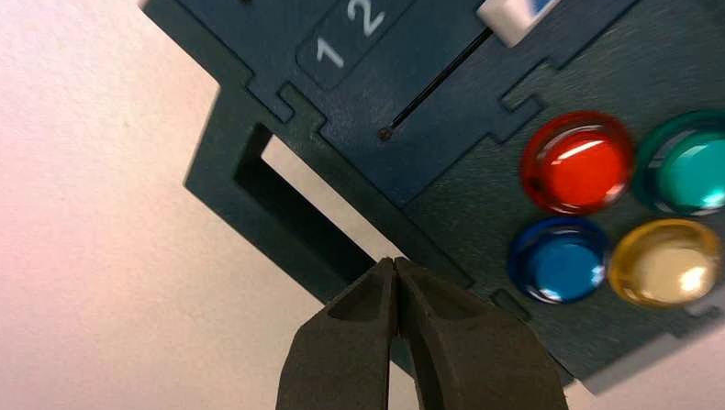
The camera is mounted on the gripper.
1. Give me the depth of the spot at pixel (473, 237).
13.5 cm
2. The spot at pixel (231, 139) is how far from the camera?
13.0 cm
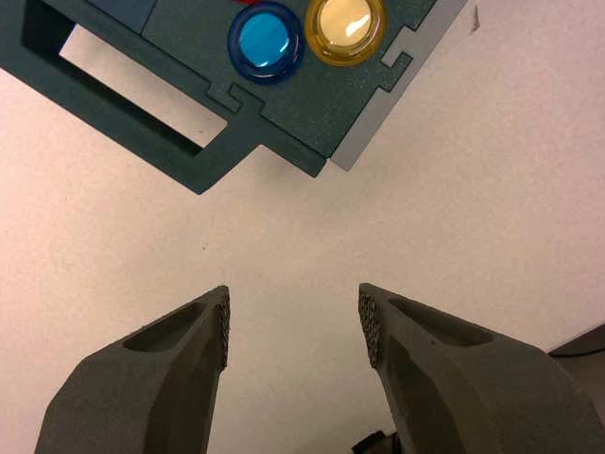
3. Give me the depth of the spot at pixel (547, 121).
26.5 cm
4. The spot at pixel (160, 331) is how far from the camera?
9.6 cm
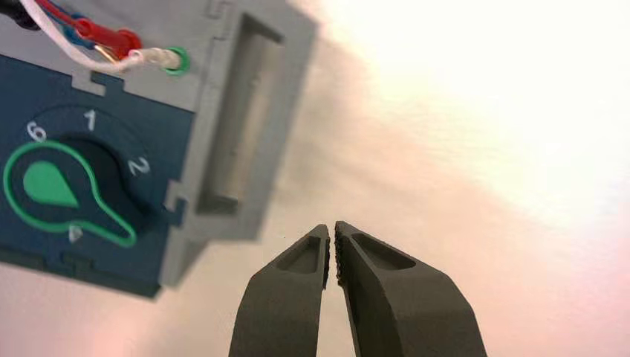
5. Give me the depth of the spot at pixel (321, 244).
11.0 cm
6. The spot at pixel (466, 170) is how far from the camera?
25.0 cm
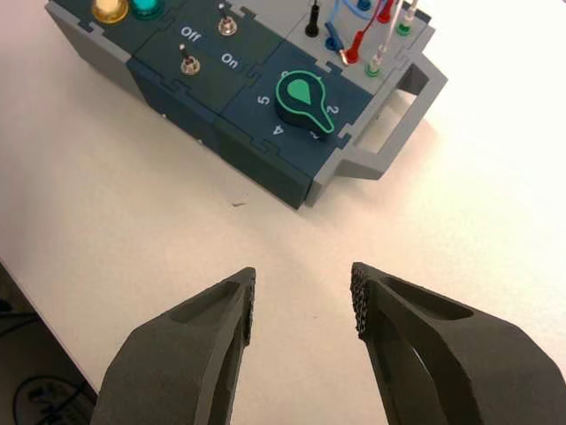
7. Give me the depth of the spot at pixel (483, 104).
44.4 cm
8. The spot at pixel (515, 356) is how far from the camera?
7.3 cm
